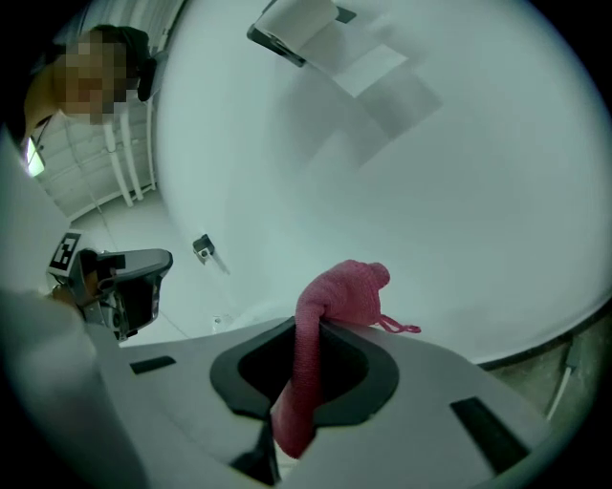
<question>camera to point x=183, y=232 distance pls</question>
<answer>Approximately 135.0 cm.</answer>
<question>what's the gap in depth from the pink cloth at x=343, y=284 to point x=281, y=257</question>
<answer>It's 37.4 cm deeper.</answer>
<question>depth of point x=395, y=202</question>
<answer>Estimated at 22.7 cm.</answer>
